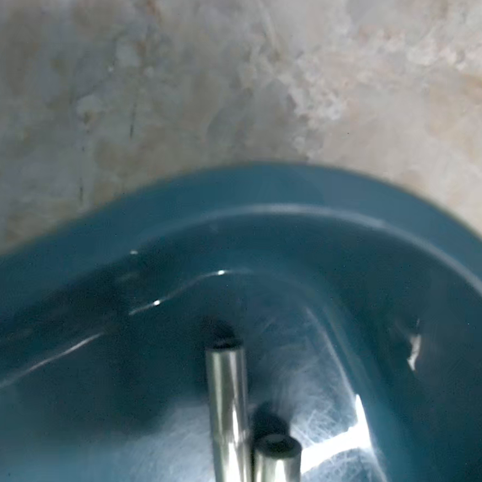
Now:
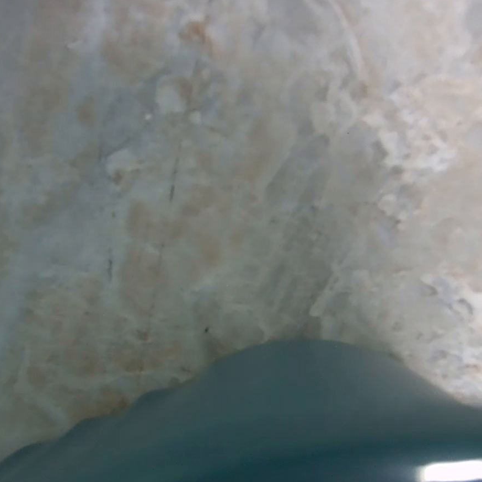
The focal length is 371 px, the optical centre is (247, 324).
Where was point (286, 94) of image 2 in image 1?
[219, 56]
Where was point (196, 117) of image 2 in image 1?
[149, 71]
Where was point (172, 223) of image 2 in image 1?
[132, 157]
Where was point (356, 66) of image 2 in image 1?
[270, 37]
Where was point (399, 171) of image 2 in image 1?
[306, 119]
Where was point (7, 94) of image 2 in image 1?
out of view
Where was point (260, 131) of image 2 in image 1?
[200, 84]
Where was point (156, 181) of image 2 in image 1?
[118, 122]
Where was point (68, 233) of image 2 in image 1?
[44, 165]
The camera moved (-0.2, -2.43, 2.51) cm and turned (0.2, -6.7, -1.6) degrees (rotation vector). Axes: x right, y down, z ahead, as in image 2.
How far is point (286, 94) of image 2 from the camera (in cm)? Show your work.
Same point in image 1: (219, 56)
Lens distortion: small, but non-square pixels can throw off triangulation
Depth by eye ≈ 8.1 cm
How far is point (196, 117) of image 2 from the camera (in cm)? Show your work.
Same point in image 1: (149, 71)
Lens distortion: small, but non-square pixels can throw off triangulation
Depth by eye ≈ 8.3 cm
